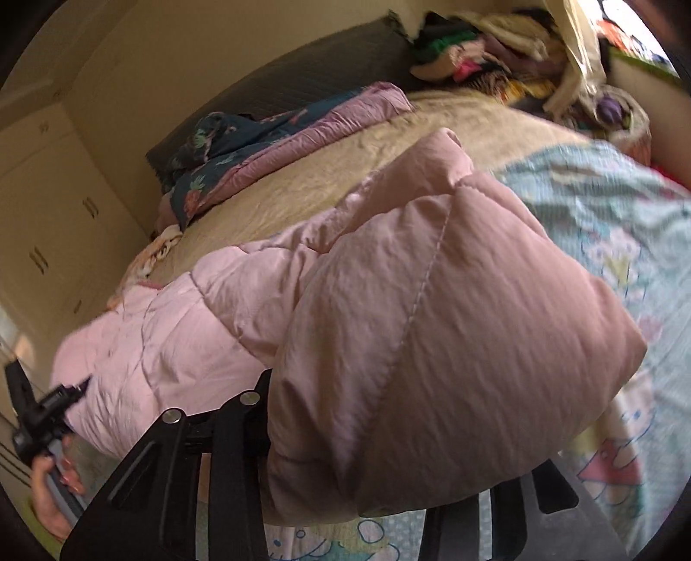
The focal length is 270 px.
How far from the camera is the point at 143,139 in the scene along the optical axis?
1.588 m

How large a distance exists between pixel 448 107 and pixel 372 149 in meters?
0.373

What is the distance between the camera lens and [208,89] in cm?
144.4

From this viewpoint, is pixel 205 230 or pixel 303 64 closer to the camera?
pixel 205 230

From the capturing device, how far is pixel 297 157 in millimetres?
967

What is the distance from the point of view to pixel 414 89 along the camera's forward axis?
1362mm

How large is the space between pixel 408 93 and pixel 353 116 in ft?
2.232

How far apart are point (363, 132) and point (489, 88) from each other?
760mm

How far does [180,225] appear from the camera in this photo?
1.149 metres

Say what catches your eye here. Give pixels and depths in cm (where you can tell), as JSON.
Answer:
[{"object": "light blue cartoon-cat sheet", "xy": [604, 224]}, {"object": "dark headboard", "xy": [302, 77], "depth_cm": 135.9}]

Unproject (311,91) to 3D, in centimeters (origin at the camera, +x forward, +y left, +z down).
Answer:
(140.6, 21.4, -126.6)

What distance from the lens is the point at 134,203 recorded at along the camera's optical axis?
2.007 metres

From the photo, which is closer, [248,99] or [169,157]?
[248,99]

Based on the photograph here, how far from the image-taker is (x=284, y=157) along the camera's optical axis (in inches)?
38.15

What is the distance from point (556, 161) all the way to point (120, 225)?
3.105 metres

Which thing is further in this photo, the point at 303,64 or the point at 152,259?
the point at 303,64

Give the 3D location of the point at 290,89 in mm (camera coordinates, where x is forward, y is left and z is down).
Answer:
(1402, 352, -1299)

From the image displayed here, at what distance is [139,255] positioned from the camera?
3.192ft
